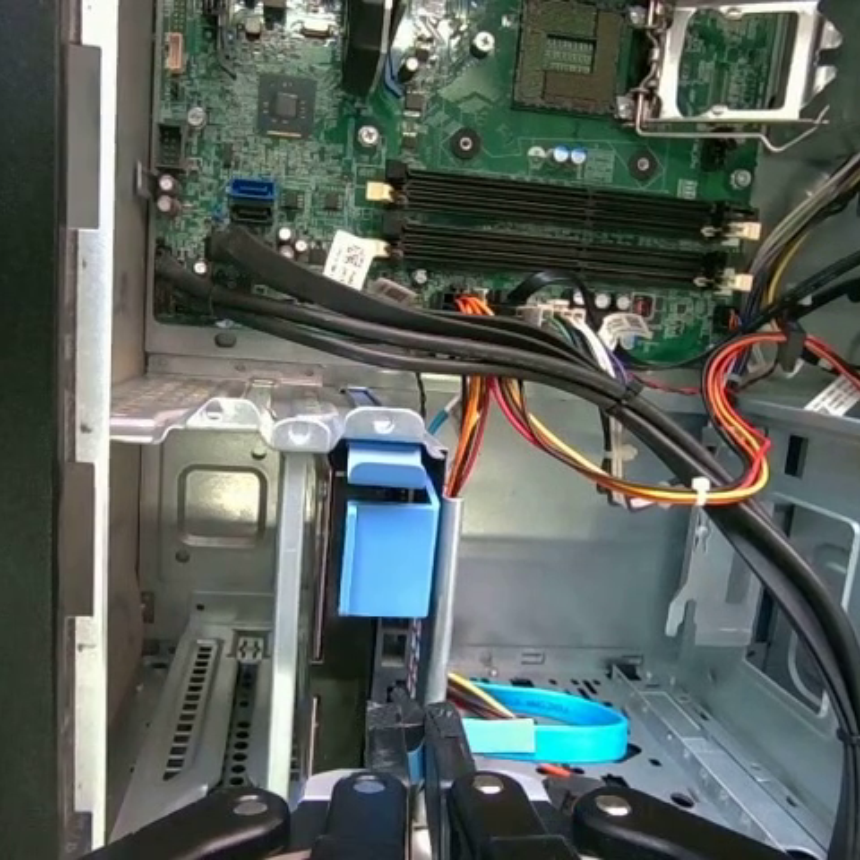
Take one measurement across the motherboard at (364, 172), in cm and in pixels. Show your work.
Real size: about 24.1 cm
Edge pixels: (154, 167), (751, 184)
Size in the image = sqrt((751 - 154)^2 + (184 - 167)^2) = 597 px
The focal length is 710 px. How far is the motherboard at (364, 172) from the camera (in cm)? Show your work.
Depth = focal length * real size / size in the image = 710 * 24.1 / 597 = 28.7 cm
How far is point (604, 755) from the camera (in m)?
0.179
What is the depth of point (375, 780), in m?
0.108
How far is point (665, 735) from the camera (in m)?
0.282
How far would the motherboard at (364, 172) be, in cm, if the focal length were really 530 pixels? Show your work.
Depth = focal length * real size / size in the image = 530 * 24.1 / 597 = 21.4 cm
